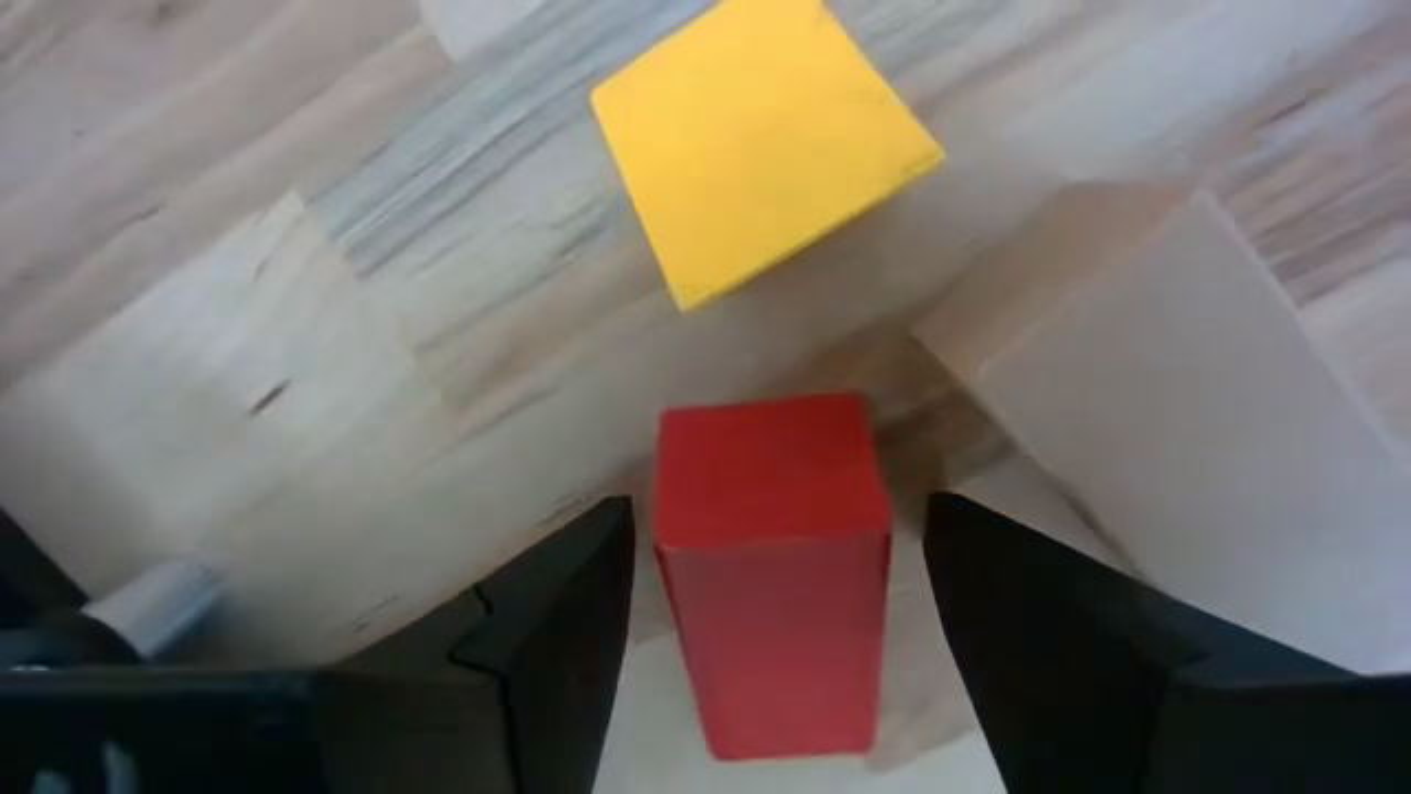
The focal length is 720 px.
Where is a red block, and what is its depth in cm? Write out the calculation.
Pixel: (772, 495)
Opposite edges: (667, 585), (887, 570)
Size in pixels = √((887 − 667)² + (585 − 570)²) = 221 px
True size ≈ 2.7 cm
Depth = focal length × true size ÷ size in pixels = 720 × 2.7 ÷ 221 = 8.8 cm
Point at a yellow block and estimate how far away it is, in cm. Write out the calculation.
Pixel: (766, 140)
Opposite edges: (634, 202), (866, 61)
Size in pixels = √((866 − 634)² + (202 − 61)²) = 271 px
True size ≈ 3.0 cm
Depth = focal length × true size ÷ size in pixels = 720 × 3.0 ÷ 271 = 8.0 cm
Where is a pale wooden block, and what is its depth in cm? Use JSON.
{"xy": [1118, 334], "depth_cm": 7.5}
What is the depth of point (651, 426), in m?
0.110
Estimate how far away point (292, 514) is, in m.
0.116
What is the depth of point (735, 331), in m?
0.106
